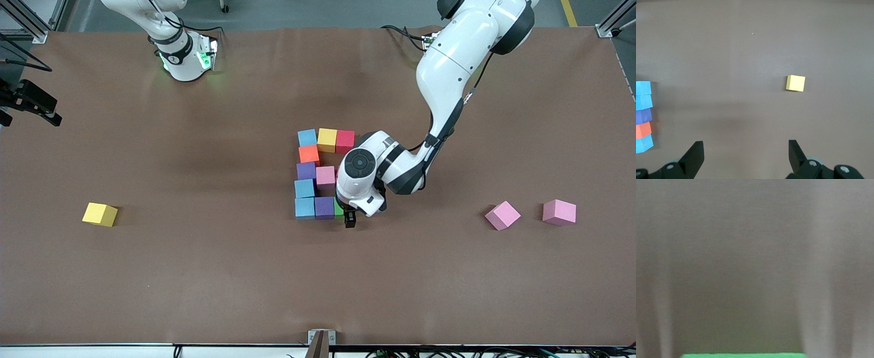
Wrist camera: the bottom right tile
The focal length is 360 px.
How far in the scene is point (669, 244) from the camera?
0.560 feet

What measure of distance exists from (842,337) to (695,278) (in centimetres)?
7.6

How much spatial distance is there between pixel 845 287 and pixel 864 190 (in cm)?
4.5

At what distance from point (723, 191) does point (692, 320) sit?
6.2 centimetres

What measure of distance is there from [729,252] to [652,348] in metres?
0.060

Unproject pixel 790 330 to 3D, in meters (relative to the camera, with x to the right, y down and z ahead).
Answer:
(0.017, 0.030, 0.172)

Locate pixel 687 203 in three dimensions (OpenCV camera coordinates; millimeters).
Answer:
(-30, -29, 168)

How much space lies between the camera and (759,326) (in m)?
0.173

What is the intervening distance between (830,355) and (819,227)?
6.2 centimetres

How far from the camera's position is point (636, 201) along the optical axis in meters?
0.169

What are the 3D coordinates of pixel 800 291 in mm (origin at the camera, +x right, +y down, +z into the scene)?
(21, 11, 170)

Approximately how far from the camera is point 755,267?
170mm

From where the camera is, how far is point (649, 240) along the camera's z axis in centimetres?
17.1

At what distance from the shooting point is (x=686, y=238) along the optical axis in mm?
170

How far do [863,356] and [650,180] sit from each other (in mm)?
130

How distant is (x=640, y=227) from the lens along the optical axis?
17.1 centimetres

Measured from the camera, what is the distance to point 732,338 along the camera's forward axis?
0.174 meters

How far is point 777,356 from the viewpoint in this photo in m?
0.166
